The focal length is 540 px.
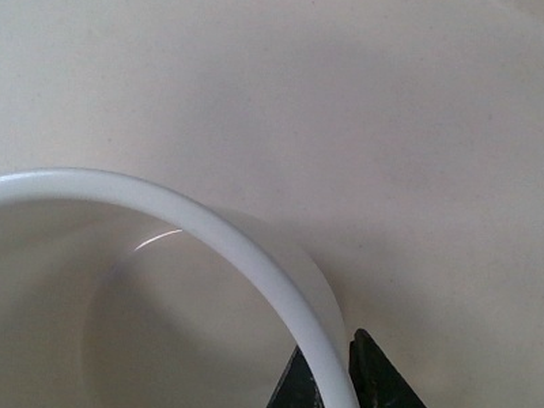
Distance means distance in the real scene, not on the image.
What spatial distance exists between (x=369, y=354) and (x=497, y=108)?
12.1 cm

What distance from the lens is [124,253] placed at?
0.173 meters

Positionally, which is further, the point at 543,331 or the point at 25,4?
the point at 25,4

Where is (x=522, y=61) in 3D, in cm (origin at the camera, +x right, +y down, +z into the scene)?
(8.4, -4.8, 18.0)

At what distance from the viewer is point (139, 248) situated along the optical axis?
174mm

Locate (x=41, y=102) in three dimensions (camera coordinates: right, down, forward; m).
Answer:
(-0.077, -0.034, 0.186)

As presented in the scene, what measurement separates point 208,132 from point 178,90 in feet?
0.058

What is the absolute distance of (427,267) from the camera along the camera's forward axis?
0.173 m

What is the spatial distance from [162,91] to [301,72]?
0.154 ft

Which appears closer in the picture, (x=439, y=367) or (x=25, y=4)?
(x=439, y=367)

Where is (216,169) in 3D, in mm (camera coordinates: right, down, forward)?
(-18, -11, 180)

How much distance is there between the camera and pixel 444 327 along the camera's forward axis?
0.170 metres

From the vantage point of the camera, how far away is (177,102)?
0.183 meters

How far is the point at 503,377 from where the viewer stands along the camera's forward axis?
0.549ft

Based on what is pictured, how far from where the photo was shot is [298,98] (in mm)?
182

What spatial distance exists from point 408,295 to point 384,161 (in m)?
0.045

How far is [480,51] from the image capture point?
0.181 metres

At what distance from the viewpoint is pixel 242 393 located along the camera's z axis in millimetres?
167

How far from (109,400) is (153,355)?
19 millimetres
